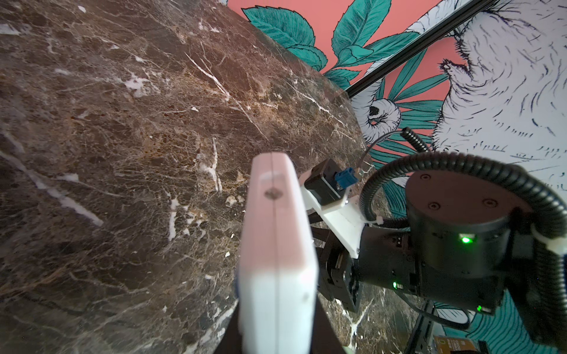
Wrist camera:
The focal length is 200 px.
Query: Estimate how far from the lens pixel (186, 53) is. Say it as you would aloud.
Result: Two hundred eighty-four millimetres
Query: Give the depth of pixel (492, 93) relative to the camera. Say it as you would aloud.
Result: Five hundred sixty-six millimetres
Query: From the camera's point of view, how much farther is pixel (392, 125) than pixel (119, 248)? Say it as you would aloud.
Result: Five hundred eighty-one millimetres
